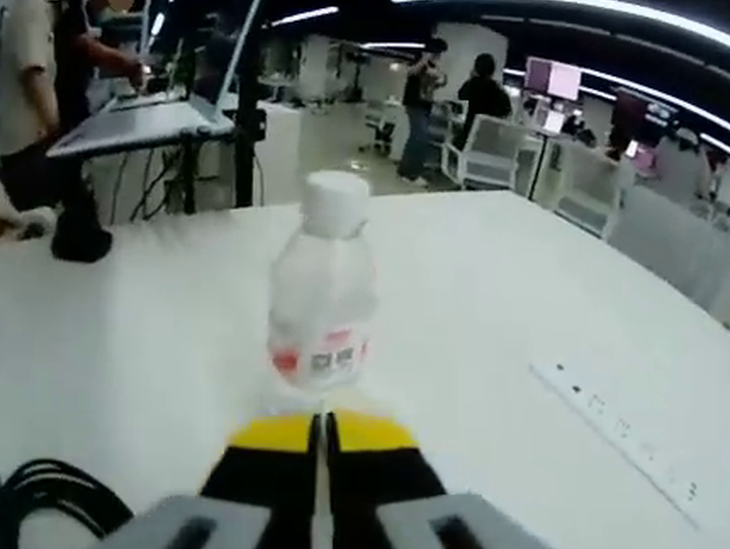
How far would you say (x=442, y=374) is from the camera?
312 millimetres

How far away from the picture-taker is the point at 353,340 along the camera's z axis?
0.19m

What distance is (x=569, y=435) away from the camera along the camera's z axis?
26.0 cm

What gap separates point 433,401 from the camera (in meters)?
0.28

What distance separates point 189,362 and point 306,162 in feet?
12.23

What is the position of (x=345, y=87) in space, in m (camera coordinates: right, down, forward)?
(-0.230, -2.768, 4.767)

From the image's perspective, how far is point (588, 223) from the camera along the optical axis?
1.96m

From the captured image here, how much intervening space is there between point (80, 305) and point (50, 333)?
5.2 centimetres

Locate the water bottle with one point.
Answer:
(321, 308)

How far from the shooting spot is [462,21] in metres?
4.37

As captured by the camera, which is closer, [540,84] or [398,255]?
[398,255]

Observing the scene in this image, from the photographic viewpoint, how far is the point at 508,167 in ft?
8.51

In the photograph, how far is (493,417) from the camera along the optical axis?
27.5 centimetres

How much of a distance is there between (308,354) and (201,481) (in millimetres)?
117

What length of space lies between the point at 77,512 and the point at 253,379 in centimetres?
17.6

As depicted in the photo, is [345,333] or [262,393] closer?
[345,333]

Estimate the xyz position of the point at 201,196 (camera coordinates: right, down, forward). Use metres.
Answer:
(-1.212, -0.580, 2.403)

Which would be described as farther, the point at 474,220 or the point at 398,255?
the point at 474,220
